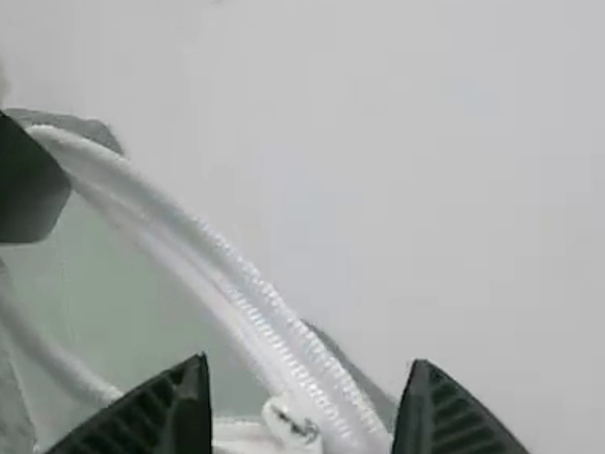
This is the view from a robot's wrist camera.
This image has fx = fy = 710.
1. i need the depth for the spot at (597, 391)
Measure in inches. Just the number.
16.7
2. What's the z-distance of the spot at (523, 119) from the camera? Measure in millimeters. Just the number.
457
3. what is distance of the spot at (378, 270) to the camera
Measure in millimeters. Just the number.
509
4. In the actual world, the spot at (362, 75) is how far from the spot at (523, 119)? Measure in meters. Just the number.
0.125
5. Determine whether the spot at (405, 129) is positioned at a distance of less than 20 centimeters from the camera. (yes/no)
no
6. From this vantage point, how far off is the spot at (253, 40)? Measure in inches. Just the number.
23.3
